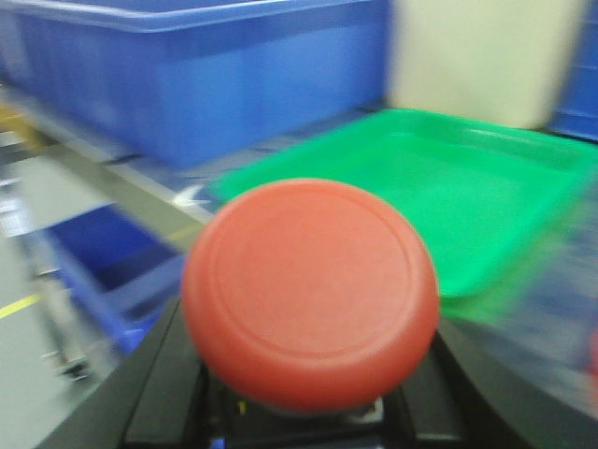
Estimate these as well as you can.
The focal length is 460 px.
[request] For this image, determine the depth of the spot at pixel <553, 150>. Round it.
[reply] 19 inches from the camera.
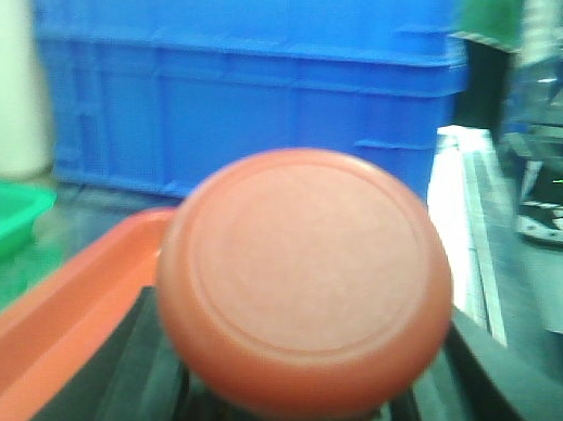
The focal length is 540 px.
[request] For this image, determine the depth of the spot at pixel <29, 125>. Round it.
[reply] 23 inches from the camera.
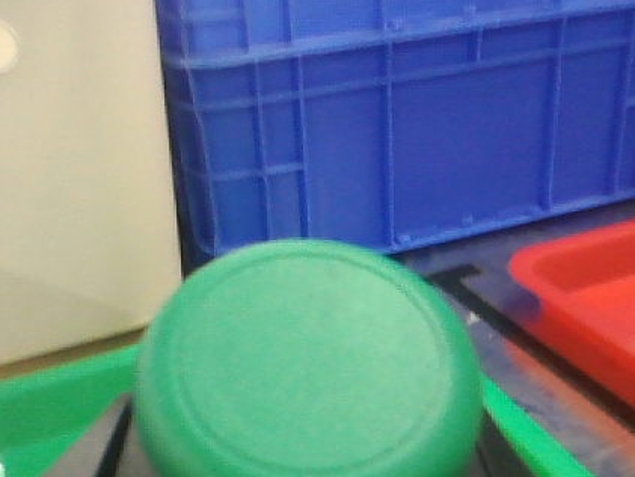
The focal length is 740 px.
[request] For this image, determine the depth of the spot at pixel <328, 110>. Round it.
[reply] 20 inches from the camera.
